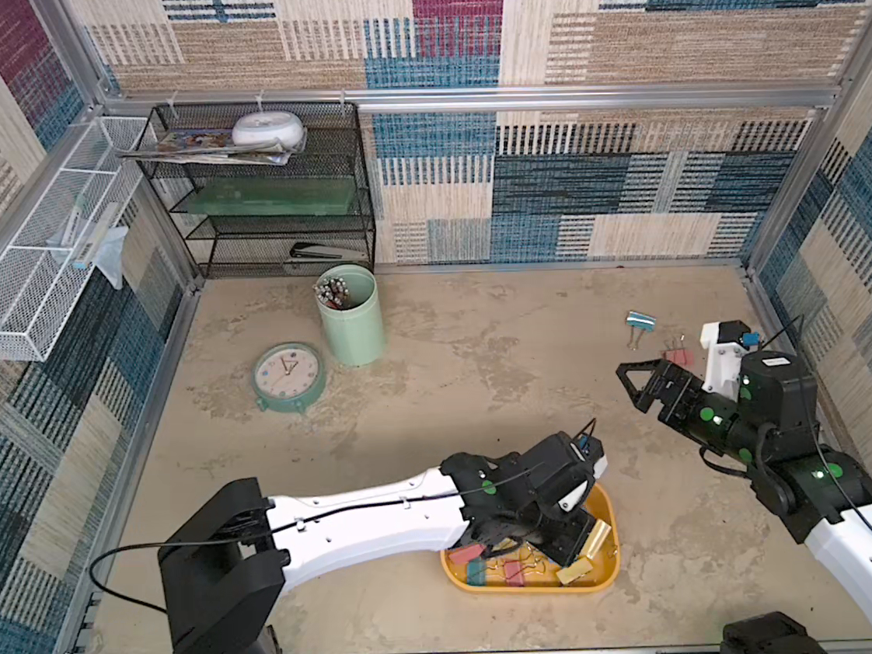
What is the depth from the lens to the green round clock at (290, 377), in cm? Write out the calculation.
Edge pixels: (252, 377), (327, 377)
Physical size ~ 12.9 cm
Apparent size = 327 - 252 = 75 px
Focal length ~ 590 px
Depth = focal length * physical size / apparent size = 590 * 12.9 / 75 = 101.5 cm
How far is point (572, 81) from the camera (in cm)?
95.8
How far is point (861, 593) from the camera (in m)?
0.486
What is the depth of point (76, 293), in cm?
73.9
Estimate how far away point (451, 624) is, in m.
0.807
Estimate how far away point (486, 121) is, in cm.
101.7
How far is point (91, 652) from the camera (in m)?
0.795
